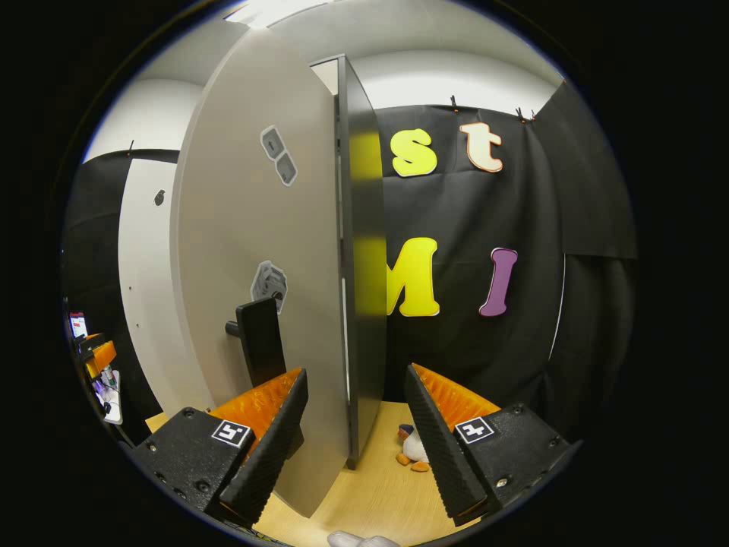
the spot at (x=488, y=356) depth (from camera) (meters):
0.739
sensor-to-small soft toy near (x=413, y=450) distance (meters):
0.367
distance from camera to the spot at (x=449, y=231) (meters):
0.744
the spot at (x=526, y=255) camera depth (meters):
0.668
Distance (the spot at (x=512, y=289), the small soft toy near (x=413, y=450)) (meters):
0.669
